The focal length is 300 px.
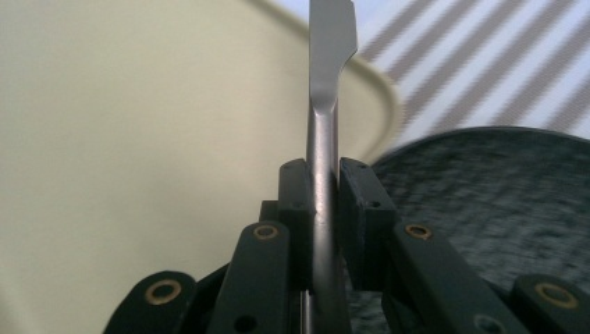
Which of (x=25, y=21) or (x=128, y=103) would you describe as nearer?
(x=128, y=103)

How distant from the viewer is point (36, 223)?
0.20 m

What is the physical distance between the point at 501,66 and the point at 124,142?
0.25 meters

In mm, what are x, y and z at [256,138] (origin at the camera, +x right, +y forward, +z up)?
(-24, 196, 18)

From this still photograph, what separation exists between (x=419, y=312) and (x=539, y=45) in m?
0.21

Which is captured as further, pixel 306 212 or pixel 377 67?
pixel 377 67

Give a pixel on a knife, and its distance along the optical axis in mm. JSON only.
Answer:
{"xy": [327, 131], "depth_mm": 108}

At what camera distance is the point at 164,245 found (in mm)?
186

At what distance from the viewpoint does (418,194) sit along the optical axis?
0.15m

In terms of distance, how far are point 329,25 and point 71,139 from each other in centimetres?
20.6

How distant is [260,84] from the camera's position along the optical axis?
20.7 cm

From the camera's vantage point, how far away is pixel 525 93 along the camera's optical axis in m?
0.18

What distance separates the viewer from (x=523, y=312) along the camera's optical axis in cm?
5.4

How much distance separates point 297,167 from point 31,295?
204 millimetres

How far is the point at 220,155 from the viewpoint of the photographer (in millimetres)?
197

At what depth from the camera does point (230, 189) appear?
189mm

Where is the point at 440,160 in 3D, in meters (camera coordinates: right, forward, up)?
(0.075, 0.155, 0.003)
